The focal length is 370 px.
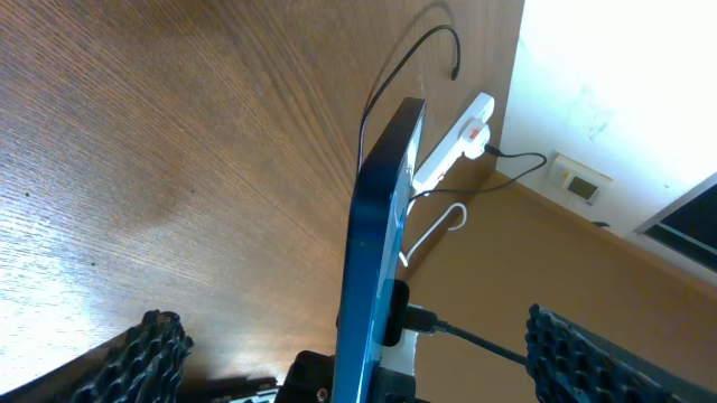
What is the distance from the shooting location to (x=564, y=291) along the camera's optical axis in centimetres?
89.4

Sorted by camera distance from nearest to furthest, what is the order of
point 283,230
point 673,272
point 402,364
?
point 402,364, point 283,230, point 673,272

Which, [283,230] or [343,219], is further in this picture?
[343,219]

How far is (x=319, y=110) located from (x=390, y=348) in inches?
8.79

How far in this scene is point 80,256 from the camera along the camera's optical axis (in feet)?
0.81

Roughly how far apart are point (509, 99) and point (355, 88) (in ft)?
1.77

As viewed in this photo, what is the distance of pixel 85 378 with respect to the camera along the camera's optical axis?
2.44 inches

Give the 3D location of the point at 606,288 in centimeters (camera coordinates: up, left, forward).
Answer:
(-20.7, -59.7, 86.9)

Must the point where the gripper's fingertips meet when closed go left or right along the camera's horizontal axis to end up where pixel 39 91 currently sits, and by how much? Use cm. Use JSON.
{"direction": "left", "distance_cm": 16.1}

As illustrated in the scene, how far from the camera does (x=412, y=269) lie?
3.228ft

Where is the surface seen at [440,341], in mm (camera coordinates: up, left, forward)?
(-359, -210, 932)

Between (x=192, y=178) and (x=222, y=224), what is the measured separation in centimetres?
6.7

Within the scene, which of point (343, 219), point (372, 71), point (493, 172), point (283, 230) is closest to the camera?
point (372, 71)

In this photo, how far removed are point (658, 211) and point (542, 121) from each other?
29.7 cm

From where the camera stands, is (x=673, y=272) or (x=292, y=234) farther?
(x=673, y=272)

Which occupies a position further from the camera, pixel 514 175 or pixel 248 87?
pixel 514 175

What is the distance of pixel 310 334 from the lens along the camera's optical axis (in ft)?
2.22

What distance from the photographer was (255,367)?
0.58 metres

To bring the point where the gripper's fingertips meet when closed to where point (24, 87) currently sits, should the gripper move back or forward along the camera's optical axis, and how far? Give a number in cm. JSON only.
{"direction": "forward", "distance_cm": 8.2}

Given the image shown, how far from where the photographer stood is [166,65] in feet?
0.73

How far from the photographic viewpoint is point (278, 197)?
376 mm

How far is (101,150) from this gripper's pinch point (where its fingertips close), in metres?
0.21

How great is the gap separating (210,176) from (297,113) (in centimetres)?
9.5

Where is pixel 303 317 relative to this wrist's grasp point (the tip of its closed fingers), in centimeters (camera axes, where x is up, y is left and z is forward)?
(-15.7, 9.2, 50.8)

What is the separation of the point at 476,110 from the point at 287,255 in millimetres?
412

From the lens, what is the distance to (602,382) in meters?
0.07

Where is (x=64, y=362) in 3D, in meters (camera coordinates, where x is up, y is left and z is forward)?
(-0.128, 0.235, 0.288)
